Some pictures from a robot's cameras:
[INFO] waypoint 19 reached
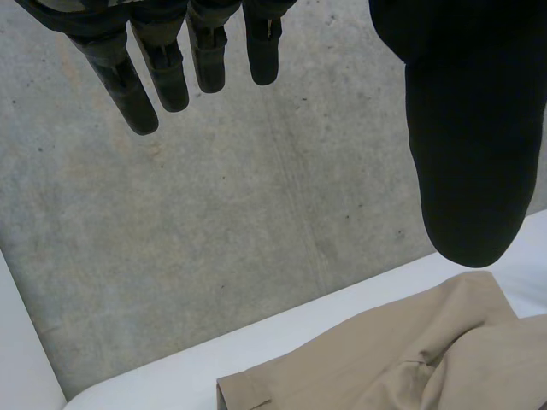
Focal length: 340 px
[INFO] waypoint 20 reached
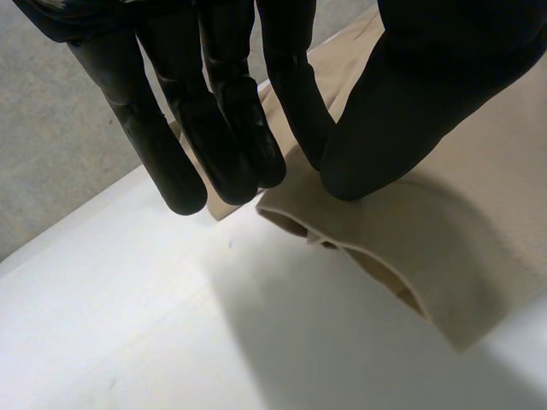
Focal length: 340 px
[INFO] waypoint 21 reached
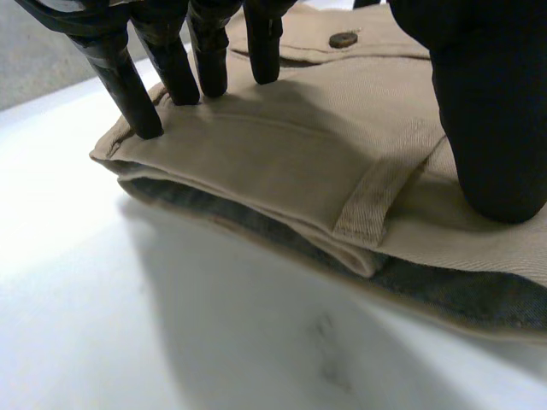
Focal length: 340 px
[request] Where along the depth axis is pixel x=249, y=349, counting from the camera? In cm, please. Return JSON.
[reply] {"estimate_cm": 21.8}
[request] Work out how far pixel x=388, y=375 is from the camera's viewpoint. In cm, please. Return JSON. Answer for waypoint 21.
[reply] {"estimate_cm": 19.7}
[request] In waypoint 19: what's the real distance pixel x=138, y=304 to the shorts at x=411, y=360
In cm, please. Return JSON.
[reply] {"estimate_cm": 52.5}
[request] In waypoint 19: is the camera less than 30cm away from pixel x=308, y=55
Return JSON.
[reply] {"estimate": false}
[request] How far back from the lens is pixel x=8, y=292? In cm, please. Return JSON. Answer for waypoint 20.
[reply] {"estimate_cm": 55.0}
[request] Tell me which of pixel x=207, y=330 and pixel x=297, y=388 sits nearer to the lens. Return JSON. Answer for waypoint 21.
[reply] {"estimate": "pixel x=297, y=388"}
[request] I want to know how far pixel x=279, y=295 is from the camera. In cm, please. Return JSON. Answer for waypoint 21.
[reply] {"estimate_cm": 24.4}
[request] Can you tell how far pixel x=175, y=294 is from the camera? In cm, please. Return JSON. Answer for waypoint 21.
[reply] {"estimate_cm": 25.6}
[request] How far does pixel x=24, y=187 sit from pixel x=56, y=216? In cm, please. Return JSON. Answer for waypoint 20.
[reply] {"estimate_cm": 7.8}
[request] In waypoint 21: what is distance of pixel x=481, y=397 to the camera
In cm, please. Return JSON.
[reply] {"estimate_cm": 18.4}
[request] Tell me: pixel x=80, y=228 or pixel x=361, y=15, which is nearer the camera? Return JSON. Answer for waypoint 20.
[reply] {"estimate": "pixel x=80, y=228"}
